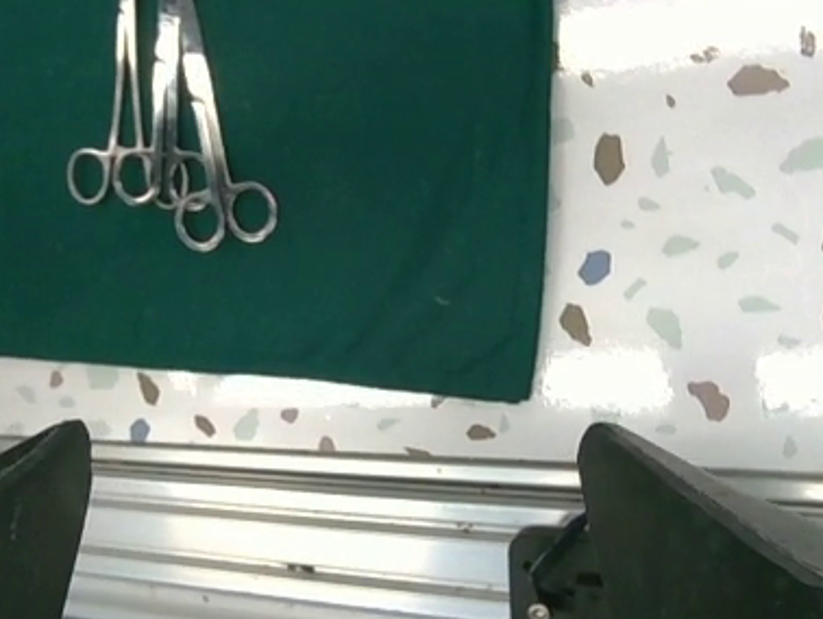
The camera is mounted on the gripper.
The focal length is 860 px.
sideways alignment to the cloth at (369, 16) (inches): right by 0.5
sideways alignment to the rail at (284, 519) (inches): left by 1.1
sideways alignment to the clamps at (168, 103) (inches): left by 3.3
